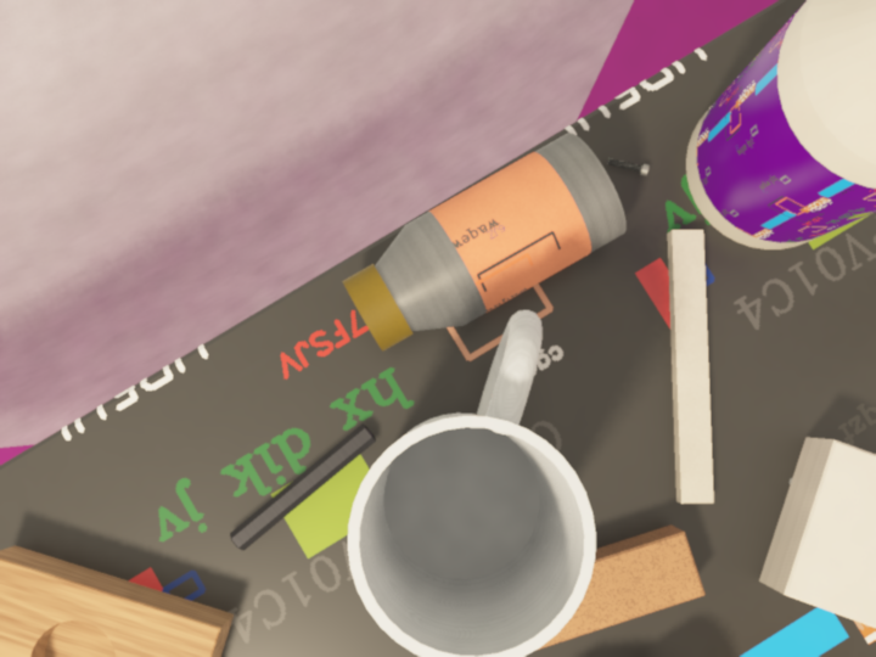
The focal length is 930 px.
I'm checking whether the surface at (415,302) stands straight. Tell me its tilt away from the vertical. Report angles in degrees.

56°

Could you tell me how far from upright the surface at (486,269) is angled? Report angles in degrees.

63°

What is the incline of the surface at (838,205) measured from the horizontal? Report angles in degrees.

90°

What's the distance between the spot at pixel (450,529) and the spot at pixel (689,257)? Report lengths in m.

0.14 m

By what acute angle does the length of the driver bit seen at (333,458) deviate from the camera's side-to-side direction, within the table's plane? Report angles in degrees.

40°

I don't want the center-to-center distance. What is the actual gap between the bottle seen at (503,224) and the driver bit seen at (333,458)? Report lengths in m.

0.03 m

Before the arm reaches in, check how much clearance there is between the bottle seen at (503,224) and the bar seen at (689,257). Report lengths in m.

0.02 m

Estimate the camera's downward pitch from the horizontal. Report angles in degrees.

85°

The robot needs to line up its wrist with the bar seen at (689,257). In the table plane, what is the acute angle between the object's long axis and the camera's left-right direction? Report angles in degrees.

89°

